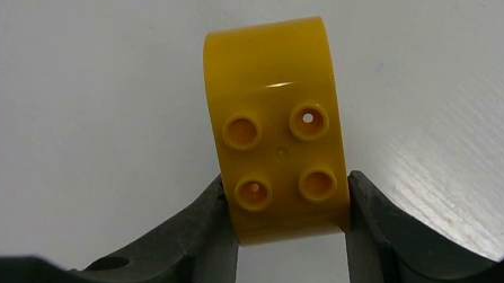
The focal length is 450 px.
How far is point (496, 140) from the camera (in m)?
0.242
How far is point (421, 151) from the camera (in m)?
0.247
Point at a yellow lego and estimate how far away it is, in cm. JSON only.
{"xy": [268, 73], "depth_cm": 11.1}
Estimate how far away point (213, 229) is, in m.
0.094
